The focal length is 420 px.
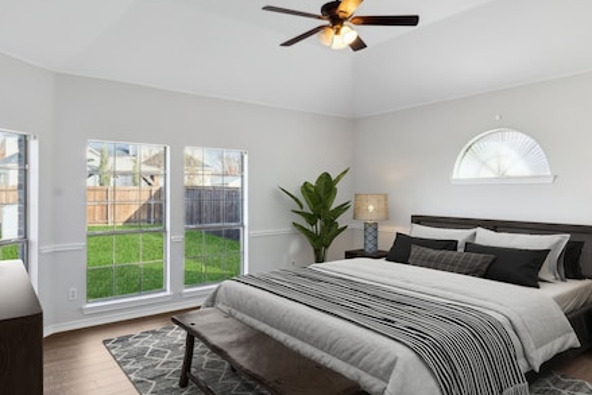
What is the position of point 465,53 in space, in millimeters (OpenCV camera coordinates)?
(1818, -1539, 4336)

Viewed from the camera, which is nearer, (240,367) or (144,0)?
(240,367)

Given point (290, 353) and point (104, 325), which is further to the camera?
point (104, 325)

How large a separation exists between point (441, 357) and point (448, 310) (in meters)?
0.58

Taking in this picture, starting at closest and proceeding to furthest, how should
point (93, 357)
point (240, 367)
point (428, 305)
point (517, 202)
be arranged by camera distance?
1. point (240, 367)
2. point (428, 305)
3. point (93, 357)
4. point (517, 202)

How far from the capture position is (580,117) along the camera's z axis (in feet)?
13.2

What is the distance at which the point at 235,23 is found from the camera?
4.25 m

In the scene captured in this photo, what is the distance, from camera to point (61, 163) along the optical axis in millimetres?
4312

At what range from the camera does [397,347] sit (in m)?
2.25

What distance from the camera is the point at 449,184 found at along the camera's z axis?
5.21 m

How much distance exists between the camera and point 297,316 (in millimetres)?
2868

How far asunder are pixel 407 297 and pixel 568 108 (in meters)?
2.72

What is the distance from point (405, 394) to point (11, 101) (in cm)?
398

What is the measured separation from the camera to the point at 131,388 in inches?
124

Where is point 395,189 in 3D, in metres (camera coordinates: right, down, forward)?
(1.45, -0.12, 5.93)

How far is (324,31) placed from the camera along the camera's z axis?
2.87 m

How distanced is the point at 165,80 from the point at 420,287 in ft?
11.6

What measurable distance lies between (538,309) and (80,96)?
4628 millimetres

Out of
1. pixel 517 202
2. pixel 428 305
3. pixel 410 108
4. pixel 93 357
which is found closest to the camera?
pixel 428 305

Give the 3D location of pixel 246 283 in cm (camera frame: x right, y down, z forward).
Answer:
(-43, 75, 364)

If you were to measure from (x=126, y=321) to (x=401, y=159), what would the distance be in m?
4.03

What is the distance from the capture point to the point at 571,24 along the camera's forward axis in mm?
3544

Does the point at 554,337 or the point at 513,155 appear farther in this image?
the point at 513,155
